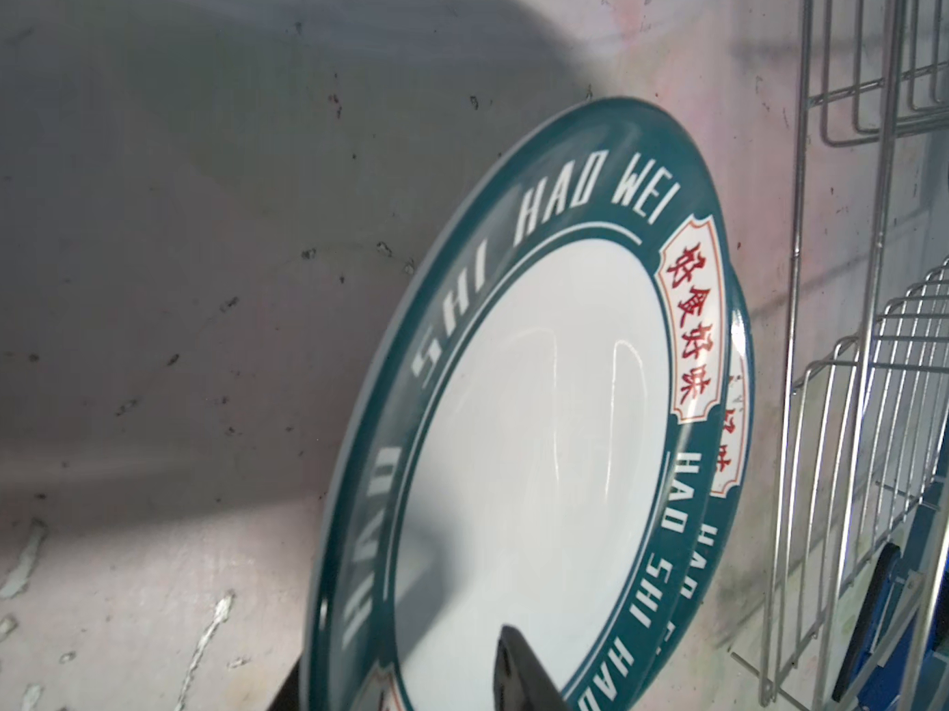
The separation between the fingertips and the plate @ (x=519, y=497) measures 6.3 cm.
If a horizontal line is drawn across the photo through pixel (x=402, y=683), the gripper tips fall above it.
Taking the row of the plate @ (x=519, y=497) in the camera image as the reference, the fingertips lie below it.
